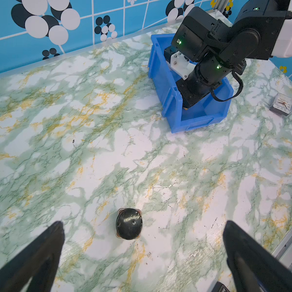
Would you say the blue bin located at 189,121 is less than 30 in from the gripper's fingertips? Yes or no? Yes
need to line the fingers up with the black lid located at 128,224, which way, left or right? Left
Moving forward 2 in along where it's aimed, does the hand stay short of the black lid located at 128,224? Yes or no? Yes
